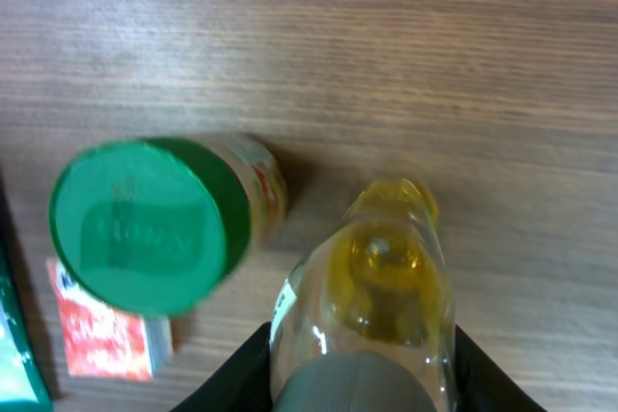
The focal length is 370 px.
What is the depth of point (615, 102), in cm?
18.6
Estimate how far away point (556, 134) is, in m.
0.19
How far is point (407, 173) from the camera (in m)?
0.20
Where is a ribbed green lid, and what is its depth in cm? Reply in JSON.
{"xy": [149, 211], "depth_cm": 12.7}
